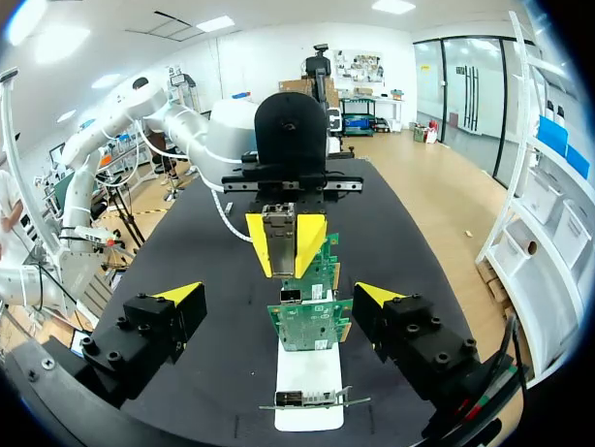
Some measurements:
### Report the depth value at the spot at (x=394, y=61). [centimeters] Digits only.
299.9

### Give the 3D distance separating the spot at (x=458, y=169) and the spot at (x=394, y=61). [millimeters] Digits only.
2787

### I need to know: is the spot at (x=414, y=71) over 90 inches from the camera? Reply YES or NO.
YES

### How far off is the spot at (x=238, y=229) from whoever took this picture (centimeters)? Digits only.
45.9

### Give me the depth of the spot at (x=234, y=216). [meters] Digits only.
0.500

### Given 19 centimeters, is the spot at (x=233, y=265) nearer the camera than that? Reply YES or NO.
NO

